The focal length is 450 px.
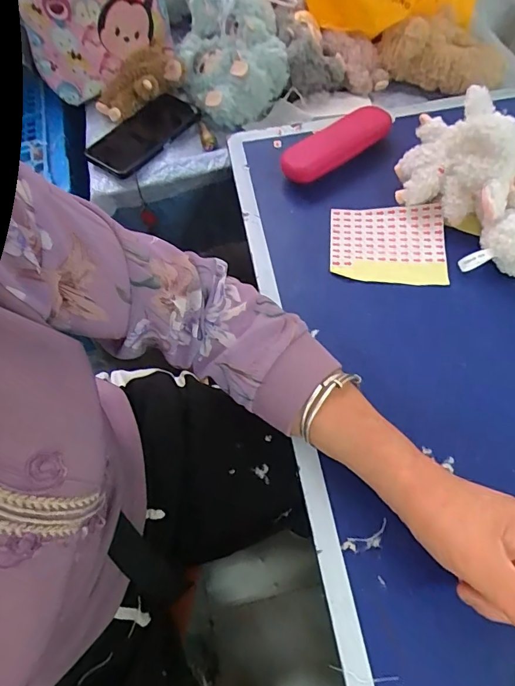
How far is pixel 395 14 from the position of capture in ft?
1.93

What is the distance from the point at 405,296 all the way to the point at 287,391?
17.9 centimetres

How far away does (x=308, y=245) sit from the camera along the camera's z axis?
49.5 cm

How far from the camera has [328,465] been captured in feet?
1.20

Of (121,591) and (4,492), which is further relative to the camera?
(121,591)

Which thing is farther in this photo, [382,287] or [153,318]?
[382,287]

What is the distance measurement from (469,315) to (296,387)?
20.2 cm

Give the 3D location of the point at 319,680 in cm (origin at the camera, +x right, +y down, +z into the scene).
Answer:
(10.2, 55.7, 73.5)

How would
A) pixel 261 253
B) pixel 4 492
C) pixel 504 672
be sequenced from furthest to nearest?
pixel 261 253
pixel 504 672
pixel 4 492

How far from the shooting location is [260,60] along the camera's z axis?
0.57 metres

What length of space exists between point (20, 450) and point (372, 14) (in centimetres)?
66.7

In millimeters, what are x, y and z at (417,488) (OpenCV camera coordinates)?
(106, 97, 295)

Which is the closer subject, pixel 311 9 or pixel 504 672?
pixel 504 672

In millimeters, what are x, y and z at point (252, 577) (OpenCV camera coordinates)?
(-9, 426, 808)

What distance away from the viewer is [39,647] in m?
0.29

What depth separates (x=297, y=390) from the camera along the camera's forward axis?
349 millimetres

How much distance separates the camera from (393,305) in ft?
1.45

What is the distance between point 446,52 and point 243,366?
51.9 centimetres

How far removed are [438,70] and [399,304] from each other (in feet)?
1.15

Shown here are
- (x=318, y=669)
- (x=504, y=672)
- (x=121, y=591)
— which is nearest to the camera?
(x=504, y=672)

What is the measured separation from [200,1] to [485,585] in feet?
2.48

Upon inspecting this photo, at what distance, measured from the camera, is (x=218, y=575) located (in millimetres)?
822

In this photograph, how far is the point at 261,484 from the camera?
1.470ft
